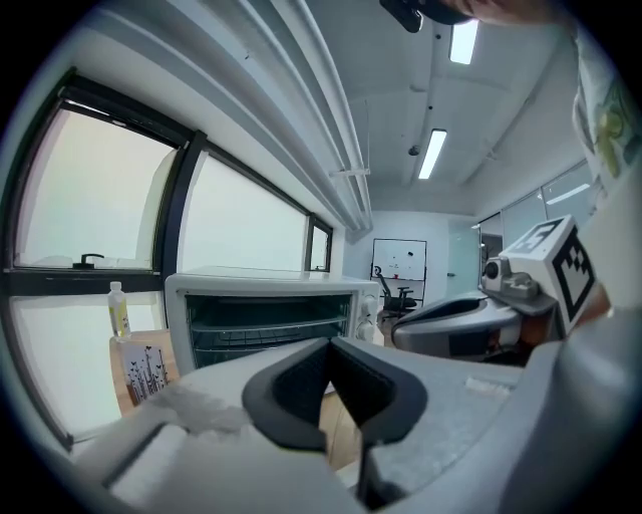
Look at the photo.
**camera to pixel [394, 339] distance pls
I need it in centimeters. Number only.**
11.2

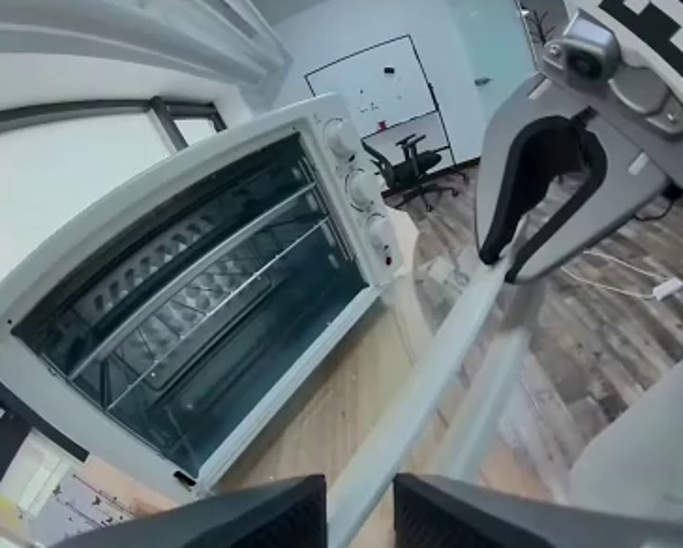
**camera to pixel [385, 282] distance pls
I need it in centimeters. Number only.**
40.2

